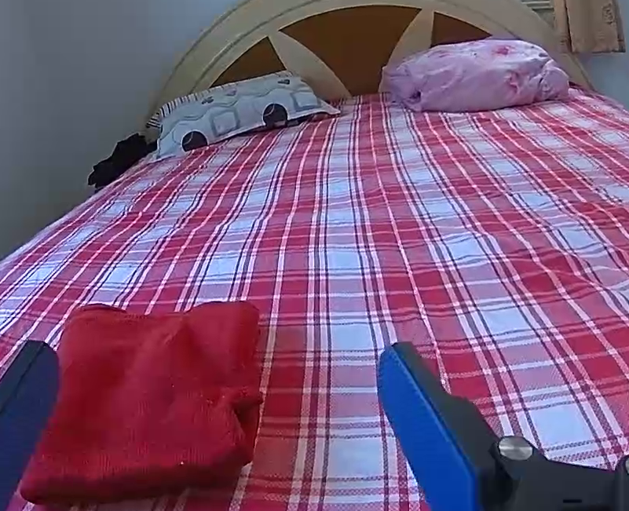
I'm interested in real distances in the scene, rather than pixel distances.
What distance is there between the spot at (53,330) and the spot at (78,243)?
12.9 inches
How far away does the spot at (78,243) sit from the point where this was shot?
32.9 inches
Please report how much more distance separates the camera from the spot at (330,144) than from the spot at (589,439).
35.9 inches
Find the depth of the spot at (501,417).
13.9 inches
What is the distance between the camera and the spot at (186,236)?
31.4 inches
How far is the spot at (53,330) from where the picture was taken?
21.8 inches
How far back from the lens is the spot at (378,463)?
13.4 inches
